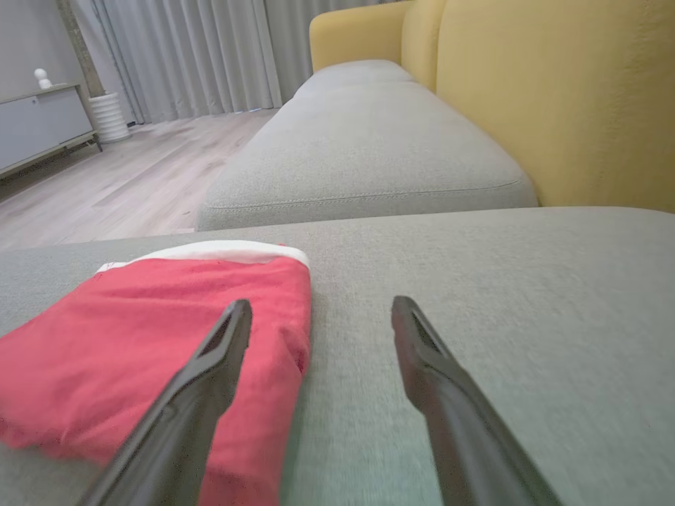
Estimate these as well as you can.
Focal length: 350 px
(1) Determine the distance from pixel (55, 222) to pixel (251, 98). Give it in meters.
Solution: 2.378
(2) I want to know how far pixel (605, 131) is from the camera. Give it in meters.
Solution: 0.456
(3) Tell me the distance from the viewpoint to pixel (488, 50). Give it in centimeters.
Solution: 81.8
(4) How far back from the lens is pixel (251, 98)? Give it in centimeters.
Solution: 341.4
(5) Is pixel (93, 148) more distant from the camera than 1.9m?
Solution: Yes
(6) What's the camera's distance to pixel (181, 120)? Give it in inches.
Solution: 135.0
